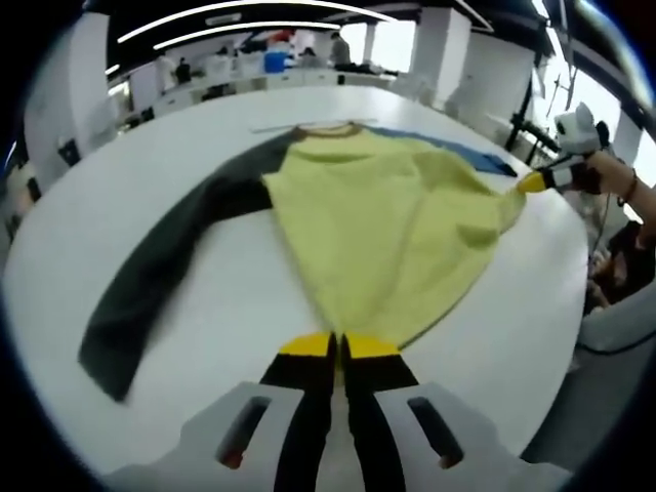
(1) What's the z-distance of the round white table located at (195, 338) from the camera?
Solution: 11.7 cm
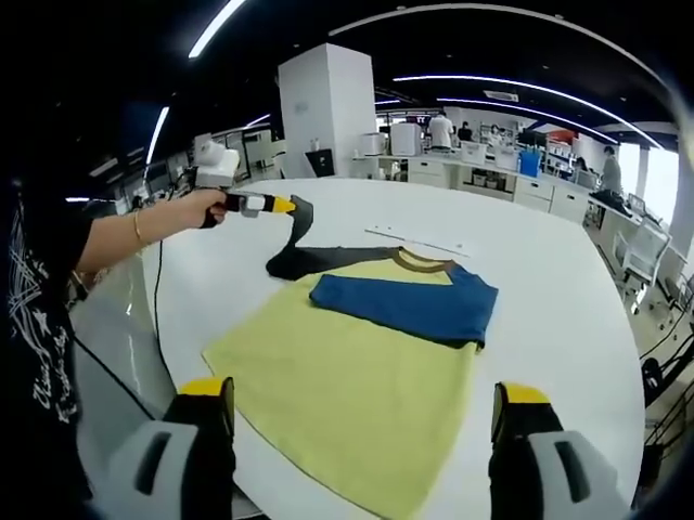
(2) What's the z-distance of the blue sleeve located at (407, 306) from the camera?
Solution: 35.4 cm
